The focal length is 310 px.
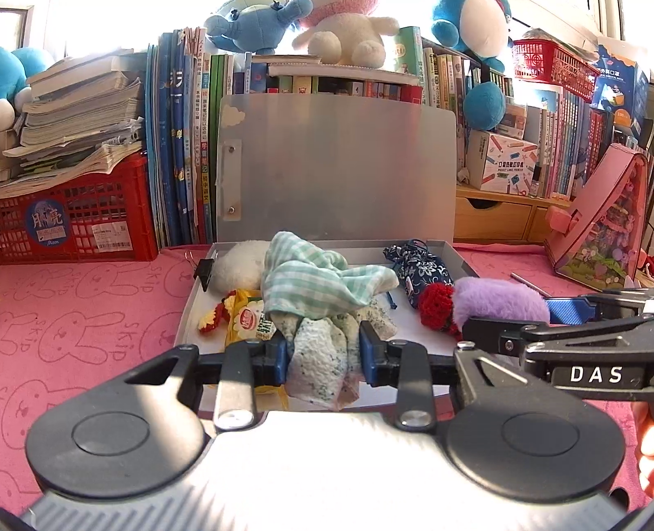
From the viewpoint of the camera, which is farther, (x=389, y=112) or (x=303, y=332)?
(x=389, y=112)

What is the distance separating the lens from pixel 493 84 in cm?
36.5

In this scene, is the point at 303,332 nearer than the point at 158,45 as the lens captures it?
Yes

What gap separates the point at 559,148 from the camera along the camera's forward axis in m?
0.445

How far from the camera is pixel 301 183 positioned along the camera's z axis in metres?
0.375

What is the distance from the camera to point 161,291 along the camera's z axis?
30.7 cm

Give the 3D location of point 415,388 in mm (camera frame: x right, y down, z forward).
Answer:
(24, 35, 73)

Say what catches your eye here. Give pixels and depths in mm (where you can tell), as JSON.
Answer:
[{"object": "yellow packet", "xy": [245, 319], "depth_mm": 208}, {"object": "red crate", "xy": [78, 221], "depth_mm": 319}, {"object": "pink case", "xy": [601, 229]}, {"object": "grey box", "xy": [187, 316], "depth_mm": 238}, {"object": "pink bench", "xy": [82, 311], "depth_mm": 258}, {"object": "white puff", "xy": [237, 266], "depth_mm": 298}]

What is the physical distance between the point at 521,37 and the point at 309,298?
673mm

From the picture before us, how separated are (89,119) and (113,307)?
228 millimetres

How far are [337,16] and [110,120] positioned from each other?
35.1 centimetres

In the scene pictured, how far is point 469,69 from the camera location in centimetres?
39.6

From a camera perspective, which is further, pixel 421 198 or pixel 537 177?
pixel 537 177

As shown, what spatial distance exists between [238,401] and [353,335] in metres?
0.069

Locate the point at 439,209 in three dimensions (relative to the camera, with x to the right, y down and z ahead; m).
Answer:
(0.155, -0.064, 0.398)

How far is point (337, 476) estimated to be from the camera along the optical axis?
0.044 m

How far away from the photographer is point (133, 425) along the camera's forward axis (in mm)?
50

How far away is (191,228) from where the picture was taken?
384 mm
